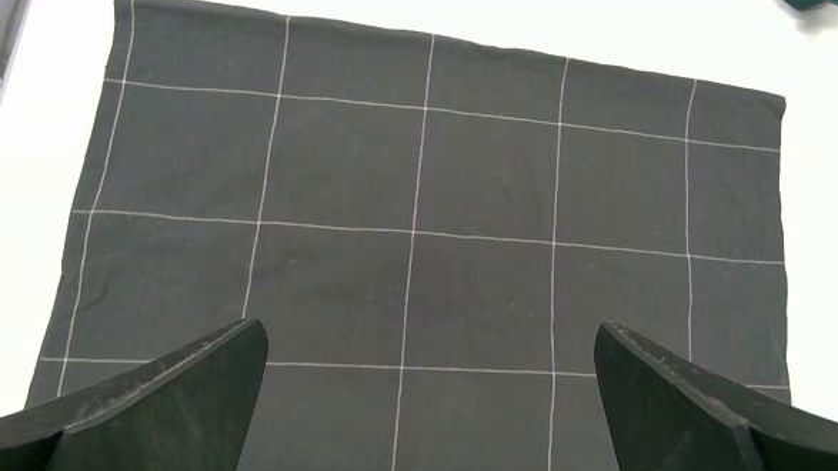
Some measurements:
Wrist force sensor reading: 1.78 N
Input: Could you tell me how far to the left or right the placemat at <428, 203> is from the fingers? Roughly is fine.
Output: left: 10 mm
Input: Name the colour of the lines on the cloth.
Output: White
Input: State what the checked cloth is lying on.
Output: The checked cloth is lying on a white surface.
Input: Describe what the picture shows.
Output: A dark grey cloth with a grid of thin white lines lies flat on a white surface, with two dark gripper fingers reaching in from the bottom corners.
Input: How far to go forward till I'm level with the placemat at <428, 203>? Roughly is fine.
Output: about 184 mm
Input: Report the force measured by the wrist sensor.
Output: The wrist force sensor reads 1.78 N.
